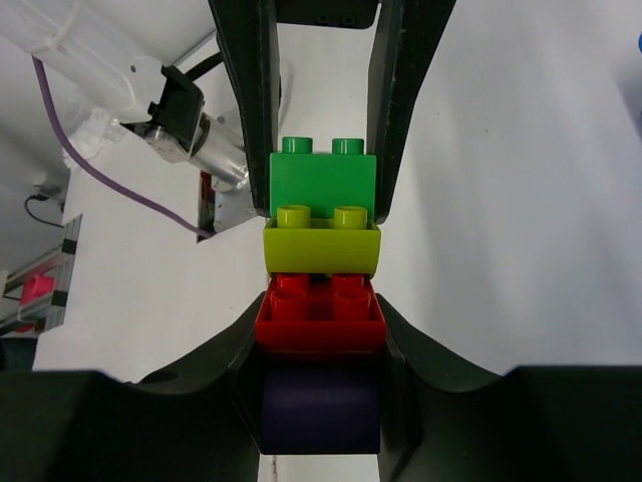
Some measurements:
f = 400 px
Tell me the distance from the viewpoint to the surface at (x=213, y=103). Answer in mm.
638 mm
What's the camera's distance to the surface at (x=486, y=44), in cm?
39.1 cm
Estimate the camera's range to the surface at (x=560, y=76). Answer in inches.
13.3 in
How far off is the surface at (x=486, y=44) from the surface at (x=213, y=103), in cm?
42.5 cm
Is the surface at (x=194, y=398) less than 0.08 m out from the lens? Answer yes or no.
yes
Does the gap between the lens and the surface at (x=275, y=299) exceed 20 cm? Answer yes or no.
no
